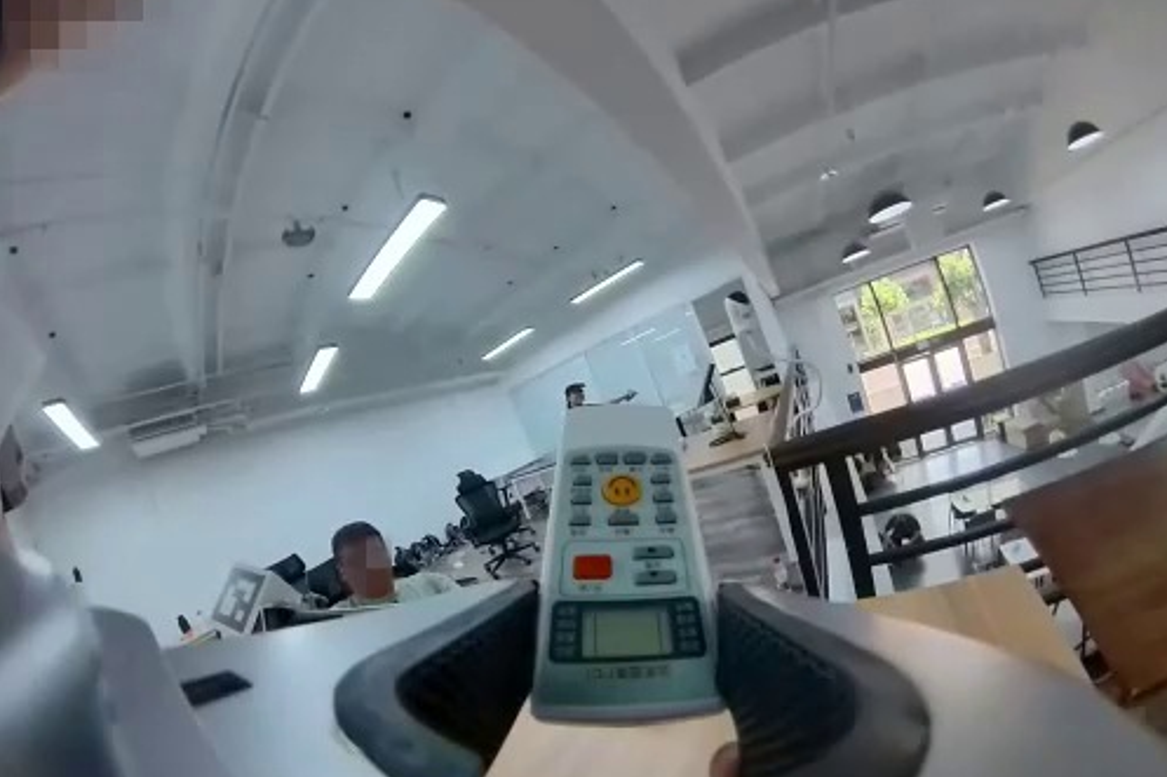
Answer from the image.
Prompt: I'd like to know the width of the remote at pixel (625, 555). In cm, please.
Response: 5.1 cm or so.

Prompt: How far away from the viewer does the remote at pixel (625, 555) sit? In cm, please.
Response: Somewhere near 10.7 cm.

